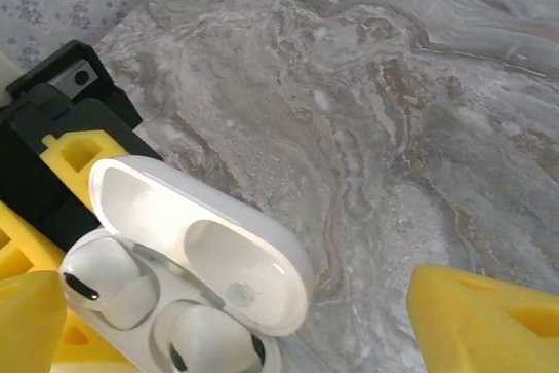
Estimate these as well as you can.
Query: If you cut the photo in half but wanted to keep the proud earbud at (x=100, y=269), which half would you throw away, right or left?
Result: right
Query: If you stood in front of the camera looking at it, would the proud earbud at (x=100, y=269) be on your right?
Result: yes
